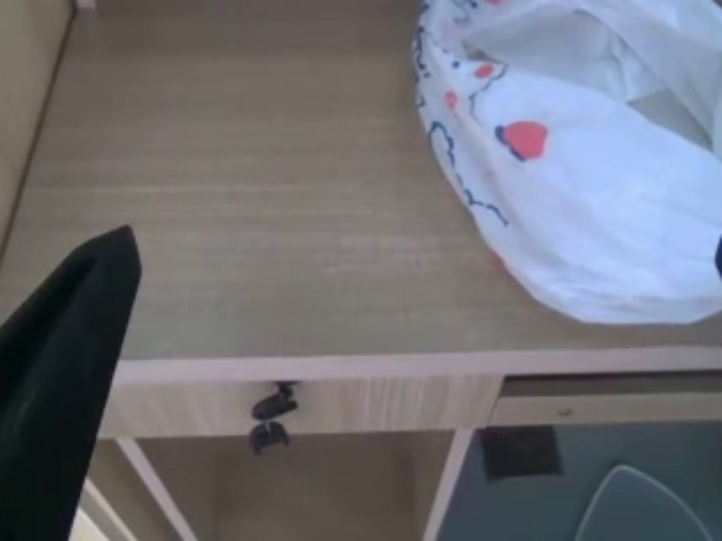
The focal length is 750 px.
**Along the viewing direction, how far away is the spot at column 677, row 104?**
565 mm

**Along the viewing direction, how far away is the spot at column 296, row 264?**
475 mm

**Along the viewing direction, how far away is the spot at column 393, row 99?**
565 mm

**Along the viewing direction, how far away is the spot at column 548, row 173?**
404 mm

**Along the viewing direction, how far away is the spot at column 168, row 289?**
463 mm

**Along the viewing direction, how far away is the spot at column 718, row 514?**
1091 mm

